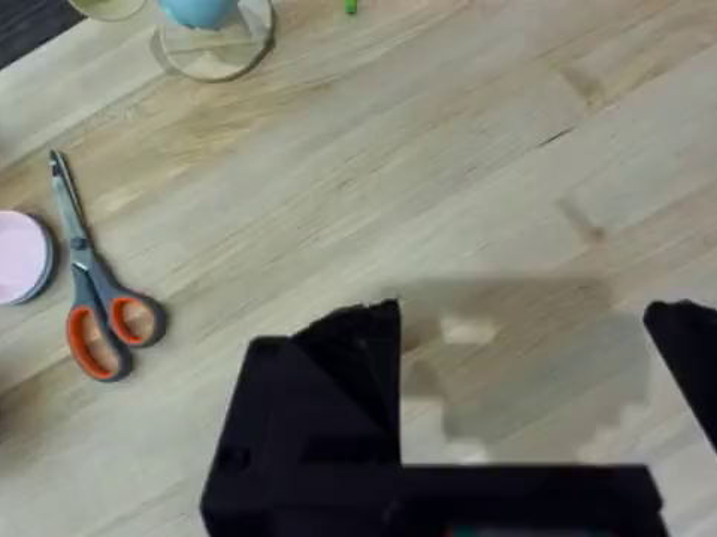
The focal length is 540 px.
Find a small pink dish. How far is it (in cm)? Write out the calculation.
Position in the image: (5, 257)
Opposite edges: (7, 209), (7, 305)
Span in pixels = 305 - 209 = 96 px
Real span: about 8.2 cm
Depth = focal length * real span / span in pixels = 540 * 8.2 / 96 = 46.1 cm
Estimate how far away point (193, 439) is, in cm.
43.7
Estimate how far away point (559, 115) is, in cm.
43.7
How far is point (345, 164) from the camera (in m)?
0.453
